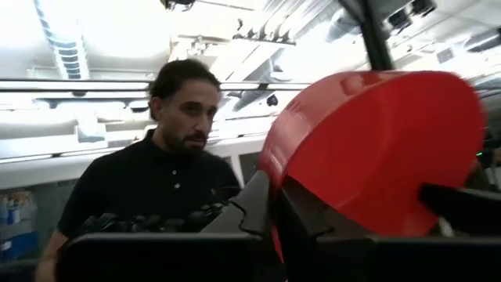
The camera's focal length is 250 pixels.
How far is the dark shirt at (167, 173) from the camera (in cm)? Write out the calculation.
Actual span ≈ 44.6 cm
Edges: (74, 189), (229, 164)
Span in the image = √((229 − 74)² + (189 − 164)²) = 157 px
Distance = focal length × actual span / span in the image = 250 × 44.6 / 157 = 71.0 cm
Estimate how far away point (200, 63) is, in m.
0.736
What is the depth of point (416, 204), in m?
0.156
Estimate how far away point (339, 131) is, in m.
0.138
